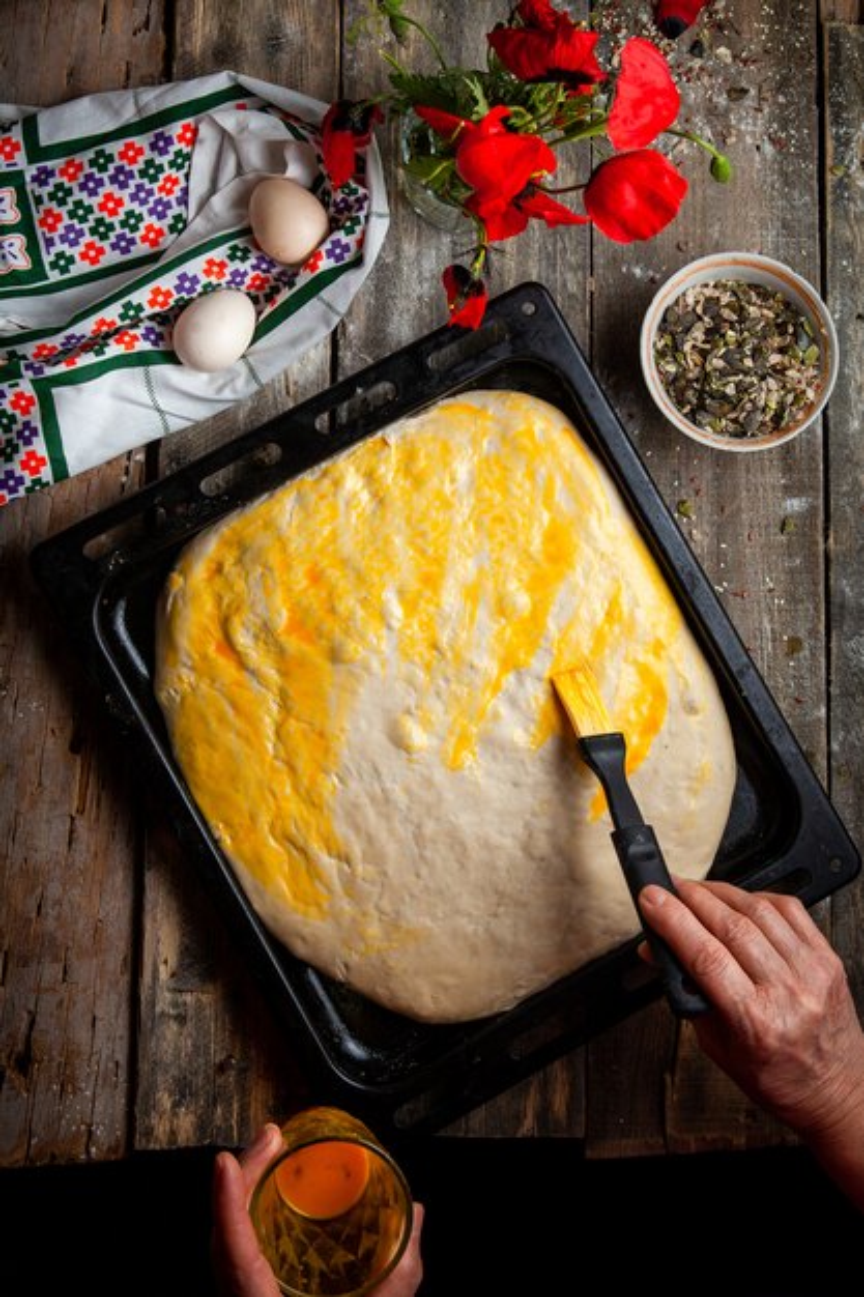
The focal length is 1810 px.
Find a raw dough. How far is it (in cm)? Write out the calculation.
Location: (436, 709)
Endpoints: (405, 423), (479, 1014)
Size in the image = sqrt((479 - 405)^2 + (1014 - 423)^2) = 596 px
Real size ≈ 33.9 cm
Distance = focal length * real size / size in the image = 1810 * 33.9 / 596 = 103.0 cm
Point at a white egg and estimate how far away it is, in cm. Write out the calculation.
Location: (286, 220)
Endpoints: (266, 179), (307, 255)
Size in the image = sqrt((307 - 266)^2 + (255 - 179)^2) = 86 px
Real size ≈ 5.2 cm
Distance = focal length * real size / size in the image = 1810 * 5.2 / 86 = 109.4 cm
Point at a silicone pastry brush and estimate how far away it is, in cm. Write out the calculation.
Location: (626, 817)
Endpoints: (572, 668), (693, 1016)
Size in the image = sqrt((693 - 572)^2 + (1016 - 668)^2) = 368 px
Real size ≈ 20.3 cm
Distance = focal length * real size / size in the image = 1810 * 20.3 / 368 = 99.8 cm
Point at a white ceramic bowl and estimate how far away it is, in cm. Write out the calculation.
Location: (749, 276)
Endpoints: (728, 253), (759, 448)
Size in the image = sqrt((759 - 728)^2 + (448 - 253)^2) = 197 px
Real size ≈ 11.9 cm
Distance = focal length * real size / size in the image = 1810 * 11.9 / 197 = 109.3 cm
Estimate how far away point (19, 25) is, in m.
1.12
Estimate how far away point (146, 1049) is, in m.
1.09
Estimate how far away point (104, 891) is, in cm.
109.5
